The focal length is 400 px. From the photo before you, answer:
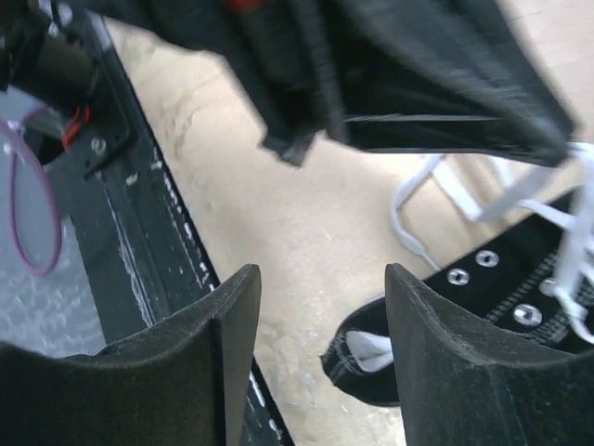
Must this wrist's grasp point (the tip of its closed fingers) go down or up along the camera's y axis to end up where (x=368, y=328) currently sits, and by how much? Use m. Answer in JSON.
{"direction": "down", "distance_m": 0.040}

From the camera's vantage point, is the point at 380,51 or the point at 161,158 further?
the point at 161,158

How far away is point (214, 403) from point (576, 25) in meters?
0.289

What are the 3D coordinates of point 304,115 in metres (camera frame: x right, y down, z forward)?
(0.003, -0.038, 0.143)

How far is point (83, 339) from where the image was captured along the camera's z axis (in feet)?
1.164

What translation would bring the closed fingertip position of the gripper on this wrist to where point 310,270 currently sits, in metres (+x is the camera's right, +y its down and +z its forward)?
(0.000, 0.016, 0.131)

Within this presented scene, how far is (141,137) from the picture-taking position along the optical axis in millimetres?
383

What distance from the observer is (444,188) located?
9.87 inches

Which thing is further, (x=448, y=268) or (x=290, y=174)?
(x=290, y=174)

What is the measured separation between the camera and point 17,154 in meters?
0.458

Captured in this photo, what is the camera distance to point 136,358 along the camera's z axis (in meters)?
0.064

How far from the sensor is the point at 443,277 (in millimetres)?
209

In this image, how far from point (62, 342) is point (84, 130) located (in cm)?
20.1

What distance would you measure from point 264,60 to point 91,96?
1.220 ft

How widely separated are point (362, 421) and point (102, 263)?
0.256 m

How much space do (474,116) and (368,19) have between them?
0.186 feet

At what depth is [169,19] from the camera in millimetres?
121

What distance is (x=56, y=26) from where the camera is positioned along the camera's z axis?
0.463 m

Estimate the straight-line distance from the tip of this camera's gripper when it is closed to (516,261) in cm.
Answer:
11.0

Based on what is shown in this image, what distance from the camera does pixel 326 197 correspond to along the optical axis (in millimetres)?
287

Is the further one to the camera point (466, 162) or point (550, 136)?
point (466, 162)

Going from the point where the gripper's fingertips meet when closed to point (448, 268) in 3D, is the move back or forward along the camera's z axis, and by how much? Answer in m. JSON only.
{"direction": "forward", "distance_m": 0.060}

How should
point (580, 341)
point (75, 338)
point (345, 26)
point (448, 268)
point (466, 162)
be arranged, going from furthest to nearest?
1. point (75, 338)
2. point (466, 162)
3. point (448, 268)
4. point (580, 341)
5. point (345, 26)

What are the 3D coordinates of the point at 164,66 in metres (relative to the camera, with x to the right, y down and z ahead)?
(-0.126, -0.149, 0.396)

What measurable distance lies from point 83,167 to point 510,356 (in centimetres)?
41.9

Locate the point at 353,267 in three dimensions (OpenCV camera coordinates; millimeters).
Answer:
(38, 29, 267)

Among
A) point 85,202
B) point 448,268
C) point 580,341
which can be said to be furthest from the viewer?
point 85,202
